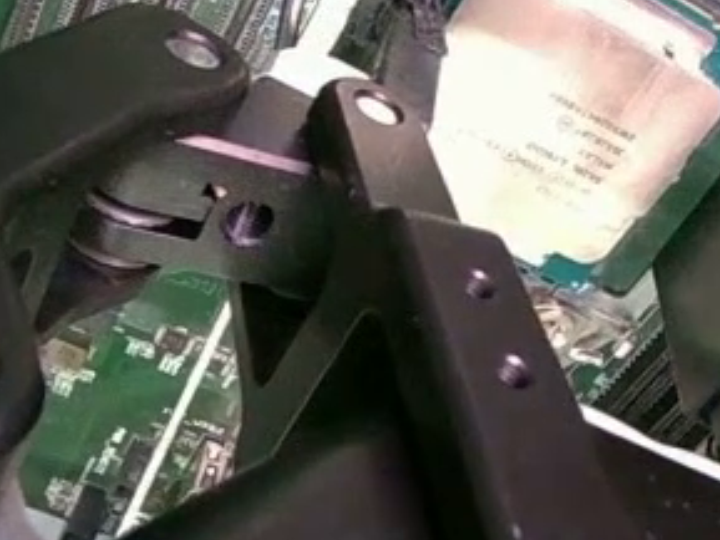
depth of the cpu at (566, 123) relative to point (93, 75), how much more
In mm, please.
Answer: ~46 millimetres
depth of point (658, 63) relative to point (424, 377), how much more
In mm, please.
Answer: ~58 millimetres
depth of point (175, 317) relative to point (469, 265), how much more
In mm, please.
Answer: ~104 millimetres
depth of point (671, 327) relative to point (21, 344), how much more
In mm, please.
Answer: ~73 millimetres
